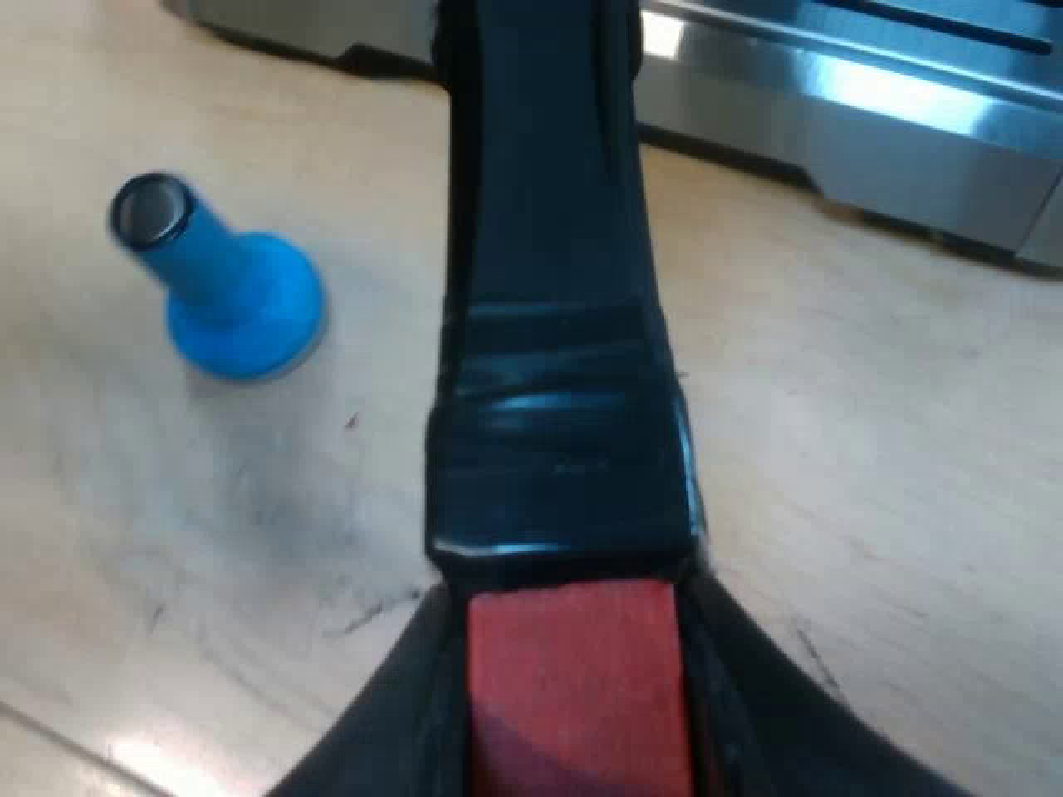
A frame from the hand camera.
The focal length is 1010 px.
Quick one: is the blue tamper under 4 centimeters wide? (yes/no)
No.
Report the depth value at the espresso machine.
27.6 centimeters.
